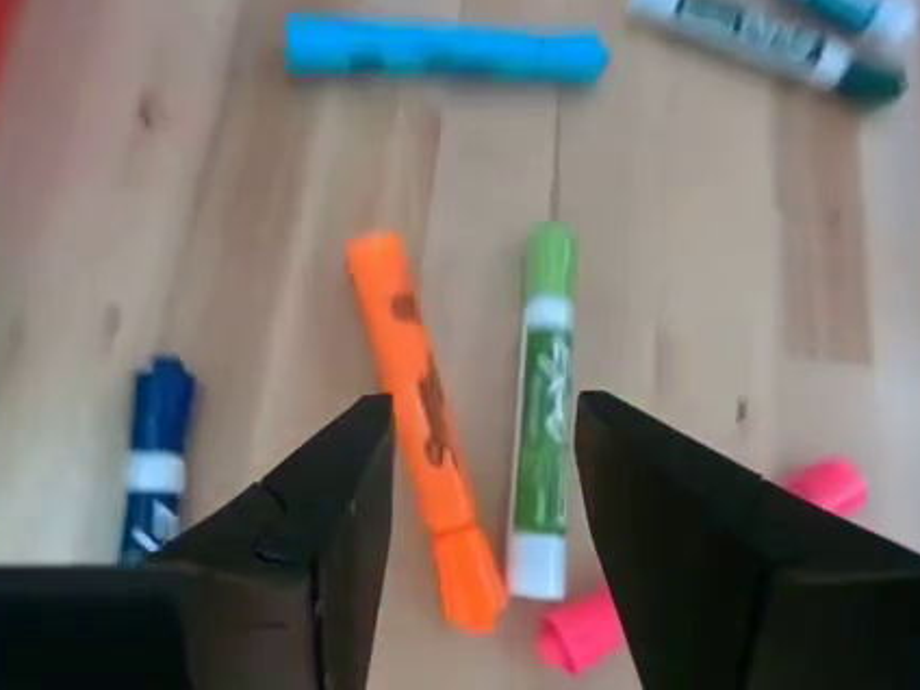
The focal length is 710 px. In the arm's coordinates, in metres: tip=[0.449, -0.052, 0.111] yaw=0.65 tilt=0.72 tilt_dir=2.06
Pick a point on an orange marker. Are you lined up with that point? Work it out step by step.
Orange marker: at (417, 419)
Going straight down, the gripper lands at: (412, 497)
Offset right in the image ~ 0.001 m
Offset up in the image ~ 0.023 m
Image right, in the arm's axes = (cos(yaw), sin(yaw)) = (cos(0.65), sin(0.65)) = (0.796, 0.605)
Image up, in the arm's axes = (-sin(yaw), cos(yaw)) = (-0.605, 0.796)
Move = offset right * image right + offset up * image up = 0.001 * (0.796, 0.605) + 0.023 * (-0.605, 0.796) = (-0.013, 0.019) m
Target = tip + move = (0.449, -0.052) + (-0.013, 0.019) = (0.436, -0.033) m
Distance to move = sqrt((-0.013)**2 + 0.019**2) = 0.023 m
Lined up (within 0.02 m)? 0.023 >= 0.02, so no
